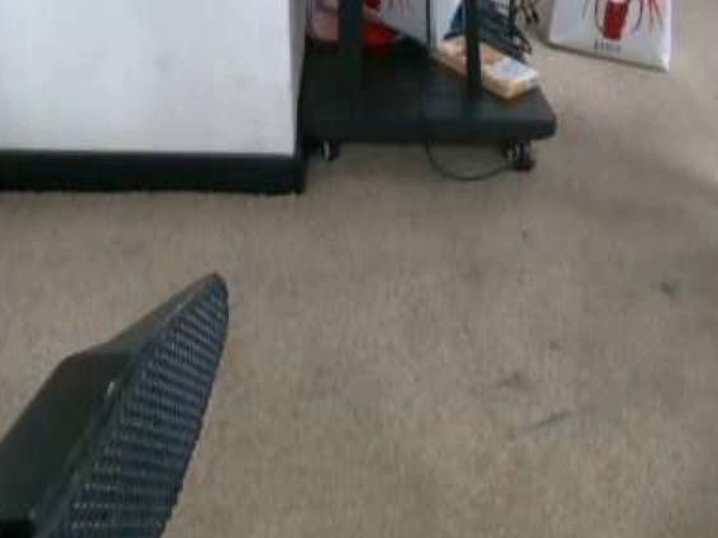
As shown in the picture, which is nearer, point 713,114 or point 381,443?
point 381,443

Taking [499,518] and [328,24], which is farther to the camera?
[328,24]

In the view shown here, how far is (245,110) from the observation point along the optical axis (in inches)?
34.67

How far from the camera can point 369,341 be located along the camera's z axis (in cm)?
72.2

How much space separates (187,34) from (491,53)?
1.740 ft

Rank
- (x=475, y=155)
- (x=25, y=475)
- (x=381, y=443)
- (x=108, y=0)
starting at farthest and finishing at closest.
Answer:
1. (x=475, y=155)
2. (x=108, y=0)
3. (x=381, y=443)
4. (x=25, y=475)

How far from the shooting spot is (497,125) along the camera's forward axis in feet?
3.149

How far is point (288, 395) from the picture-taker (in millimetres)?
664

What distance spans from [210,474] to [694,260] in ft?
2.268

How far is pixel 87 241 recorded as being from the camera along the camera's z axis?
83.9 cm

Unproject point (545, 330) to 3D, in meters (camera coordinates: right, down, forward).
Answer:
(0.231, 0.057, 0.741)

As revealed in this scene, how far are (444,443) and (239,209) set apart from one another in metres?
0.427

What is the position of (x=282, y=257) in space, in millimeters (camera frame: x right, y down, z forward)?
(-97, -12, 827)

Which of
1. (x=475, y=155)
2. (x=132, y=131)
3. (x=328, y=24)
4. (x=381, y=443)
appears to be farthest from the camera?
(x=328, y=24)

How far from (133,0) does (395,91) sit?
40.8cm

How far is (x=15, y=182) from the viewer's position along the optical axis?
35.61 inches

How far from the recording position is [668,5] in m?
1.274

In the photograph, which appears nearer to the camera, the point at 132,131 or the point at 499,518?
the point at 499,518

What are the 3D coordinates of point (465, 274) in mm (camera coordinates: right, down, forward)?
(145, 6, 811)

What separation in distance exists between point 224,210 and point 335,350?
0.280 meters

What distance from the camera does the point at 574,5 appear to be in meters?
1.353

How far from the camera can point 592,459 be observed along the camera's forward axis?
2.006 feet

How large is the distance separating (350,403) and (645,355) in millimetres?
357
